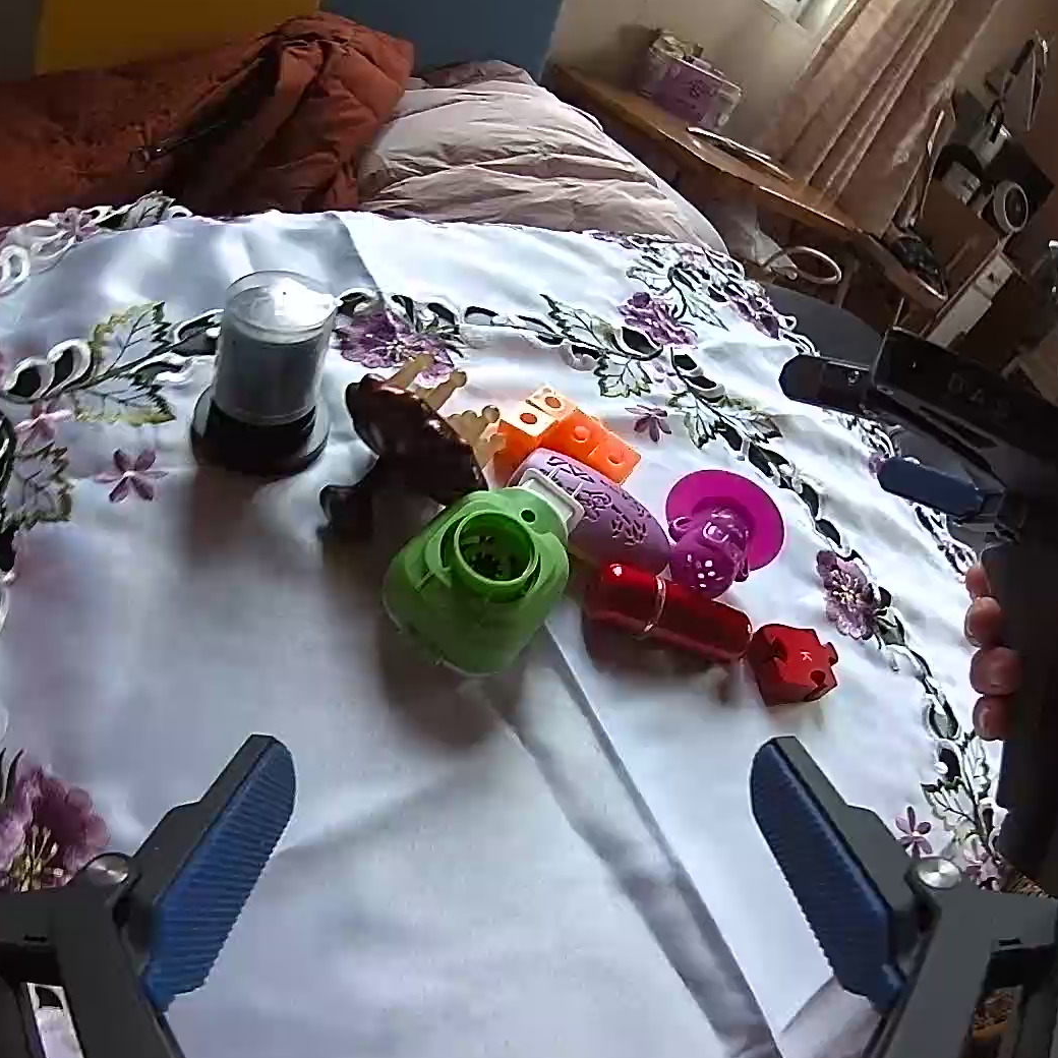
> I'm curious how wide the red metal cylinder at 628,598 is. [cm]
Something like 2.4 cm.
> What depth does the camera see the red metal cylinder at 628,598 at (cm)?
23.5 cm.
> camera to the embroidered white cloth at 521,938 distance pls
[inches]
Maybe 6.5 in.
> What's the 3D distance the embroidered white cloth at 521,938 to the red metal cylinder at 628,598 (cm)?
12.9 cm or so.
